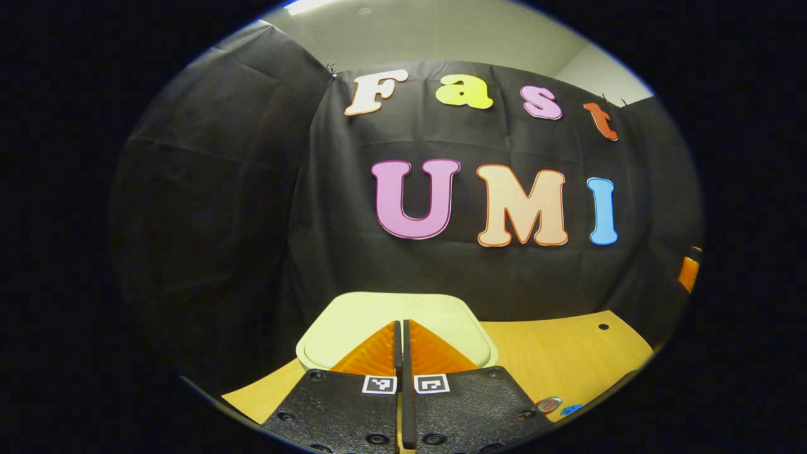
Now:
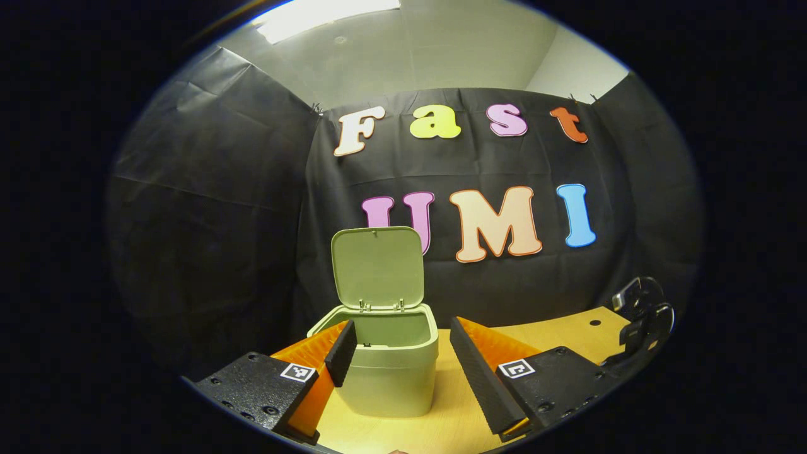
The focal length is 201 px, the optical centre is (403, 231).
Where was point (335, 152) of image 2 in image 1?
[346, 112]
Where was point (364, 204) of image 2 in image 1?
[375, 168]
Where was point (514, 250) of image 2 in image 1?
[540, 238]
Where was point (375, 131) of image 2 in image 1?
[395, 93]
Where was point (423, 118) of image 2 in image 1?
[452, 86]
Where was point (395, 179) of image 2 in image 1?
[415, 143]
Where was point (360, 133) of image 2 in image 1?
[378, 94]
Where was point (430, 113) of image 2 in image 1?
[459, 82]
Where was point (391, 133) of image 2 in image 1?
[414, 96]
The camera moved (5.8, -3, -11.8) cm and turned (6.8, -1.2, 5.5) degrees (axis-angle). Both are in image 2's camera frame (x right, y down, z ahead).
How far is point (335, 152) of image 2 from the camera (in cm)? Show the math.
Match in image 1: (346, 112)
Lens distortion: too large to triangulate
Estimated depth: about 88.6 cm
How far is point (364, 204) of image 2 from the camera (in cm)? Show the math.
Match in image 1: (375, 168)
Lens distortion: too large to triangulate
Estimated depth: about 82.9 cm
